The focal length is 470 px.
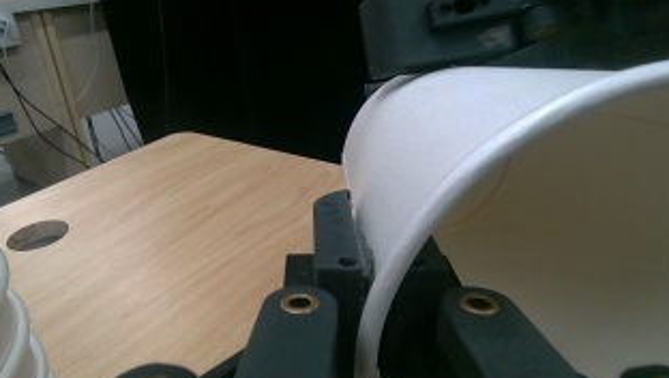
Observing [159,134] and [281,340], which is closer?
[281,340]

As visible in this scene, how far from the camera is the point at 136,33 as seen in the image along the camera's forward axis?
132.1 centimetres

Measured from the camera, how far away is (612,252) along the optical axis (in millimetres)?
154

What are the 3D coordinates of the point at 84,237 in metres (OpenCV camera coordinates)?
(-0.217, 0.042, 0.391)

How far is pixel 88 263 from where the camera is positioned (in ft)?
1.172

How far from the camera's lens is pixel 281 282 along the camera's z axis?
1.097ft

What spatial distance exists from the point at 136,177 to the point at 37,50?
116.5 cm

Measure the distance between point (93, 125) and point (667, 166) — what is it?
1851 mm

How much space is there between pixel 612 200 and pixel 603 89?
0.093 metres

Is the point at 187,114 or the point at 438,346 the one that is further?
the point at 187,114

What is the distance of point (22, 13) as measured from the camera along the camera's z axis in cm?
130.2

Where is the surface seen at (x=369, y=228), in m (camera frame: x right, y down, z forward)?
(0.007, 0.008, 0.093)

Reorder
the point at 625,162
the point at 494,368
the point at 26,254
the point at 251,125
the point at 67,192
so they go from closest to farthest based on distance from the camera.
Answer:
the point at 494,368
the point at 625,162
the point at 26,254
the point at 67,192
the point at 251,125

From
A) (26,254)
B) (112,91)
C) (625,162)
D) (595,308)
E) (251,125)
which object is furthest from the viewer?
(112,91)

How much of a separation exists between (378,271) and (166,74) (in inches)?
56.60

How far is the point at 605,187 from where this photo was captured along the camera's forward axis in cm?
14.8

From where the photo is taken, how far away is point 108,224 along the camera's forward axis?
40.9 centimetres

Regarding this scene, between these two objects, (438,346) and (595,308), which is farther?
(595,308)

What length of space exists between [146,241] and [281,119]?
965 millimetres

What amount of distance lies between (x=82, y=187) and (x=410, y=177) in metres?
0.481

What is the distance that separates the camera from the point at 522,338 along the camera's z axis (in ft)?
0.213

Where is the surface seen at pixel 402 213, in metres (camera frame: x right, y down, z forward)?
(0.011, 0.004, 0.080)

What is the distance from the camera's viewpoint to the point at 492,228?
7.07 inches
